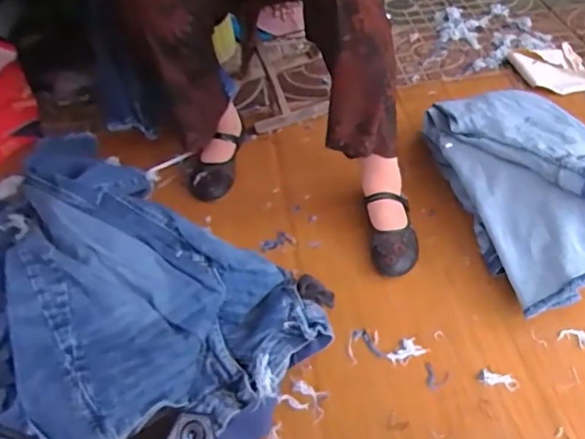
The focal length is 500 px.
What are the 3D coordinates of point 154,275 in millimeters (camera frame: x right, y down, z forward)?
(-192, 82, 825)

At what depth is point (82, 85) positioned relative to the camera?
1.736m

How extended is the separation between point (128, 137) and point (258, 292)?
68.3 cm

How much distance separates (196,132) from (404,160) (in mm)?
462

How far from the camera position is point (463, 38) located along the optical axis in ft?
5.045

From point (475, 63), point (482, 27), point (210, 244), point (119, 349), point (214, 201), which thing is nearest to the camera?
point (119, 349)

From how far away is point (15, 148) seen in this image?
1497 mm

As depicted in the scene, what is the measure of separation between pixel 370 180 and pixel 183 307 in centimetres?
37.8

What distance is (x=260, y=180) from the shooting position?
1.203m

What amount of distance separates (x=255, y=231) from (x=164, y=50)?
0.375 metres

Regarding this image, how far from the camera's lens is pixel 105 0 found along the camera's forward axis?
1064mm

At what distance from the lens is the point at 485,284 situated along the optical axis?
0.820 meters

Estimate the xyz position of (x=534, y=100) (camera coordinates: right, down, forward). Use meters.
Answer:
(0.523, -0.259, 0.998)

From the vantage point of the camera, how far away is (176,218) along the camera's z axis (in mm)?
886

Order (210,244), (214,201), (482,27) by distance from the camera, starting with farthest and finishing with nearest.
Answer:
(482,27)
(214,201)
(210,244)

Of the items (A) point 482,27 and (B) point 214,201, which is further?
(A) point 482,27

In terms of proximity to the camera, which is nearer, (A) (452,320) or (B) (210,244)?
(A) (452,320)

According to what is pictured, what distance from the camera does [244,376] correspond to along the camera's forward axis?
2.580 feet

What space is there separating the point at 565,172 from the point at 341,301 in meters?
0.440

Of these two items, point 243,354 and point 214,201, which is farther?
point 214,201

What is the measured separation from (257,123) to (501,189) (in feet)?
2.342

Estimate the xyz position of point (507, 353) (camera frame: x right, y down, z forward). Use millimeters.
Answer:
(332, 209, 727)

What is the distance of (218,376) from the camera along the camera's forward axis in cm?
80.3
